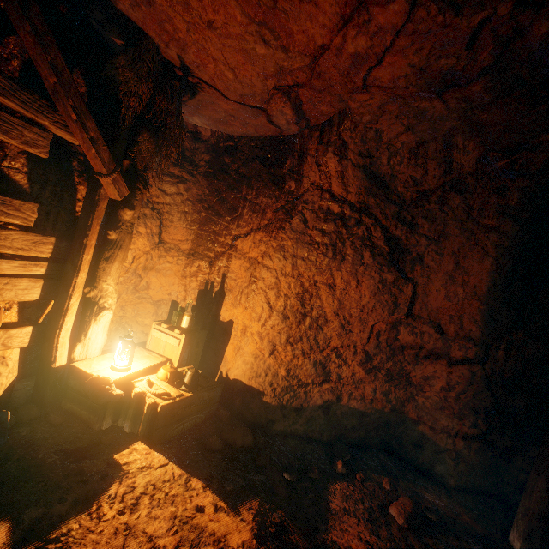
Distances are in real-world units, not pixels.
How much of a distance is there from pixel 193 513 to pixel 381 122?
4.65 metres

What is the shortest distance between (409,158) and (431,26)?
1919 millimetres

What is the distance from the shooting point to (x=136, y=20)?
2926 millimetres

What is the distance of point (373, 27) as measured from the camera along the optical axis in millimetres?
2191

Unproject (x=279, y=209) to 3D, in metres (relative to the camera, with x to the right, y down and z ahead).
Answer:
(0.08, -1.09, 4.63)

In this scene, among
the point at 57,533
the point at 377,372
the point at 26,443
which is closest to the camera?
the point at 57,533

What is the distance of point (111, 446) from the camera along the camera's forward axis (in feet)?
9.75

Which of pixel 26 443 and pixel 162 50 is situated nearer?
pixel 26 443

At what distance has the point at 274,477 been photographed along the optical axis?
3.21m

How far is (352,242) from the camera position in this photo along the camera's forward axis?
408 cm

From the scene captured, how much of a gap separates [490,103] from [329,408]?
4.32 metres

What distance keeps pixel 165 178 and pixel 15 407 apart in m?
3.80

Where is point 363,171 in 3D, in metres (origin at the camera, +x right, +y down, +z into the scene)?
(1.26, -1.47, 3.89)

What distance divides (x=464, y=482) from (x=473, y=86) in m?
5.02

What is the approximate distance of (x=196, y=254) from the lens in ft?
16.8

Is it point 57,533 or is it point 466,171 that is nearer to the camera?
point 57,533

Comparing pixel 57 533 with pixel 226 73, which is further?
pixel 226 73

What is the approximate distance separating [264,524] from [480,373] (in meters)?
3.29

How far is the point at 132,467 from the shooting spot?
2.72 m

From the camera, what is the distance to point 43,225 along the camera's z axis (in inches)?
120

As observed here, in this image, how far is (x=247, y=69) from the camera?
3.12 meters

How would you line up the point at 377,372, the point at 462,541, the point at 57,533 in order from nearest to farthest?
the point at 57,533
the point at 462,541
the point at 377,372

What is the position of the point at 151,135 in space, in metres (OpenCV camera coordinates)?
(-1.60, -1.81, 3.56)
